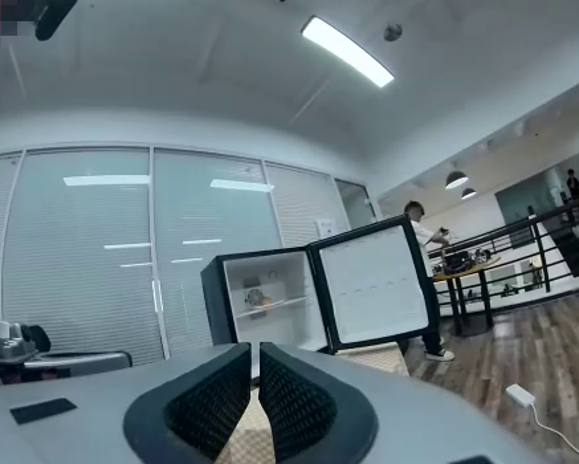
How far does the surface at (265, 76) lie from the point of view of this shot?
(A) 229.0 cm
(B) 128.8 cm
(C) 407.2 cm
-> A
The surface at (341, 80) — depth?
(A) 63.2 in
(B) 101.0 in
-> B
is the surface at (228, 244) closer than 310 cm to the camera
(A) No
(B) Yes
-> B
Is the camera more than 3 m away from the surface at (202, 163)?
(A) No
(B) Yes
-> A
